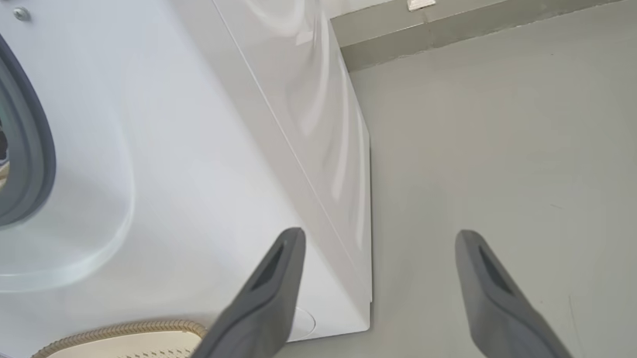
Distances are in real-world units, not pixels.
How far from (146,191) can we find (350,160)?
0.934ft

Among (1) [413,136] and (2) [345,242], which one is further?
(1) [413,136]

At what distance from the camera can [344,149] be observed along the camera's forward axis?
507 millimetres

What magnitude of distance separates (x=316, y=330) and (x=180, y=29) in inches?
13.75

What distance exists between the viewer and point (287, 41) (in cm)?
38.0

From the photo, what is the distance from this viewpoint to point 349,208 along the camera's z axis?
0.47 meters

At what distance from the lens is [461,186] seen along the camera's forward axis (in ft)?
1.90

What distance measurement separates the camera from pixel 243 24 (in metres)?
0.29

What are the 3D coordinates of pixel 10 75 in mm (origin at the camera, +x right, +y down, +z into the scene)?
(-199, -67, 270)

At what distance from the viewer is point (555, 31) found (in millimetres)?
795

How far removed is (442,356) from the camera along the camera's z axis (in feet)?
1.35

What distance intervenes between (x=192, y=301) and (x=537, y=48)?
80.8 cm

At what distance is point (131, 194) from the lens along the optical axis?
31.9 cm

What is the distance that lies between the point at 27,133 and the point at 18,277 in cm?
21.4

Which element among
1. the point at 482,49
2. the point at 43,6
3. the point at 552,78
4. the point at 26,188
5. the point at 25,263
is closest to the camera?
the point at 43,6

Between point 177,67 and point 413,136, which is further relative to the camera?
point 413,136

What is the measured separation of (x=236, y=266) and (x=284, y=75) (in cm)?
18.1

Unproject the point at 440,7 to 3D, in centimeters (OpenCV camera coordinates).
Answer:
(29.9, -42.2, 91.1)

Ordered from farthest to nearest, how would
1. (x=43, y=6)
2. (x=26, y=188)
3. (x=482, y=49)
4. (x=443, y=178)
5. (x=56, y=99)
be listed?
(x=482, y=49), (x=443, y=178), (x=26, y=188), (x=56, y=99), (x=43, y=6)

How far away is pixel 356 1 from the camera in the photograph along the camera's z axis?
1.00 meters

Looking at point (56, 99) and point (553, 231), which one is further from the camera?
point (553, 231)

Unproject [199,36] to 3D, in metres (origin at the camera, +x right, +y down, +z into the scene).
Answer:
(-0.068, -0.083, 0.233)

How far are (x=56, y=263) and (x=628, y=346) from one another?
57.8 centimetres
